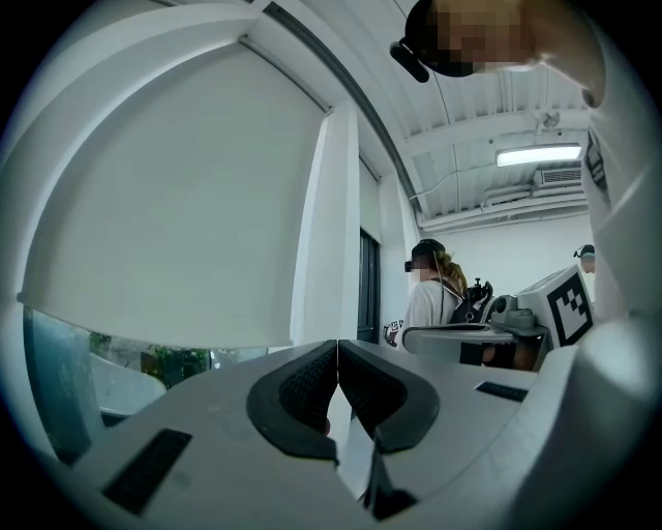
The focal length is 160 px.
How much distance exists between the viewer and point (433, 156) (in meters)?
1.314

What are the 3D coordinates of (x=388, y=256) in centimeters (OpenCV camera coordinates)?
(42.2, -7.3, 116.3)

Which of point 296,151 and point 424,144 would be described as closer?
point 296,151

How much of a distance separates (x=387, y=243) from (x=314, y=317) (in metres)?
0.937

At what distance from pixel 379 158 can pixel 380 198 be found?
0.366 m

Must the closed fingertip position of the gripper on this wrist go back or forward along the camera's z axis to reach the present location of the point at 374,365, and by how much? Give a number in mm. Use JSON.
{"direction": "back", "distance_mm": 41}

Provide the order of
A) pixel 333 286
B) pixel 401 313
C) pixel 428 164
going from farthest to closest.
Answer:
pixel 428 164, pixel 401 313, pixel 333 286

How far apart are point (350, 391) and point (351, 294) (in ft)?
1.208

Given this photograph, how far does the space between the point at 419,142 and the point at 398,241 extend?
1.024 meters

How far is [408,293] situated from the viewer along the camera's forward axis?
1028 mm

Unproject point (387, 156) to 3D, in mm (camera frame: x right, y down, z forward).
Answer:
(479, -971, 1187)

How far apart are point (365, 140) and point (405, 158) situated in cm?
49.4

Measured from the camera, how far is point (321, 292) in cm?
46.8

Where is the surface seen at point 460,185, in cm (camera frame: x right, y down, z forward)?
(164.7, -103.6, 156.1)

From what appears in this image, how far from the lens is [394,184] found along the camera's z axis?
1.283m

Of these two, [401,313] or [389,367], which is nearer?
[389,367]

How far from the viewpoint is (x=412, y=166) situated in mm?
1338

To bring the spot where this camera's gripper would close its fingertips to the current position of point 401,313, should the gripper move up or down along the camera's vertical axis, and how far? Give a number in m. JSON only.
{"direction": "down", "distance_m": 0.280}

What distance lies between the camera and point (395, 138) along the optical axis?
1098 millimetres

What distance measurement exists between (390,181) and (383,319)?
1.215 metres

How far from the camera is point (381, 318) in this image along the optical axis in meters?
1.083

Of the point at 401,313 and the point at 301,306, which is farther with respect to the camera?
the point at 401,313

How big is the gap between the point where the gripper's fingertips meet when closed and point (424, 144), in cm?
177.8

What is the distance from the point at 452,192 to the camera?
1.693 meters

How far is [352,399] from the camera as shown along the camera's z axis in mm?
84

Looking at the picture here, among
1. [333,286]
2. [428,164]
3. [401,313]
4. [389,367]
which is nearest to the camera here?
[389,367]

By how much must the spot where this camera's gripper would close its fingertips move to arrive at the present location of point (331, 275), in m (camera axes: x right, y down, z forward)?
(-0.014, -0.023, 0.352)
